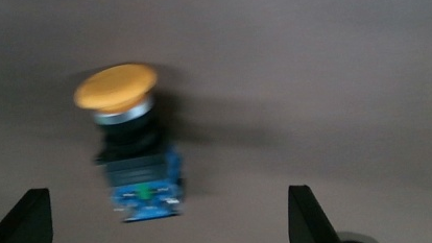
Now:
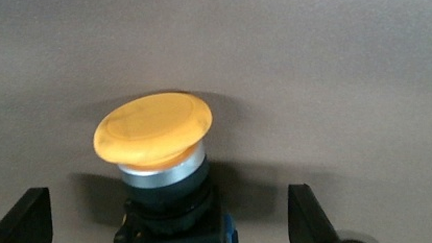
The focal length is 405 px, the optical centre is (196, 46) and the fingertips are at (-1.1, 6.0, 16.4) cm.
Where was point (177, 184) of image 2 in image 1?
[134, 120]
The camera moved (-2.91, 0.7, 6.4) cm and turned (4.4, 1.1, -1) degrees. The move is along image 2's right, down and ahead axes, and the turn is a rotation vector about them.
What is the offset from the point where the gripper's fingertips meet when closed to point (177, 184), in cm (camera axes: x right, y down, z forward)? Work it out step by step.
Same point in image 1: (134, 120)
Lens distortion: small
With the camera's turn undone = (134, 120) rotated by (-4.4, -1.1, 1) degrees = (123, 152)
Disparity in x = 123 - 177 = -54 px
Pixels from centre = 123 - 196 = -73 px
Depth = (focal length * move right - pixels from centre * move ahead) / disparity = (405 * (-2.91) - (-73) * 6.4) / (-54) = (-1178.55 - (-467.2)) / (-54) = -711.35 / (-54) = 13.2 cm
Right of the camera = (x - centre x) * depth / focal length = (177 - 196) * 13.2 / 405 = -0.6 cm
Down from the camera = (y - centre y) * depth / focal length = (184 - 46) * 13.2 / 405 = 4.5 cm
From the fingertips = (right, down, depth) - fingertips = (-0.6, 4.5, 13.2) - (-1.1, 6.0, 16.4) = (0.5, -1.5, -3.2) cm
Would closing now pinch that exact spot? no
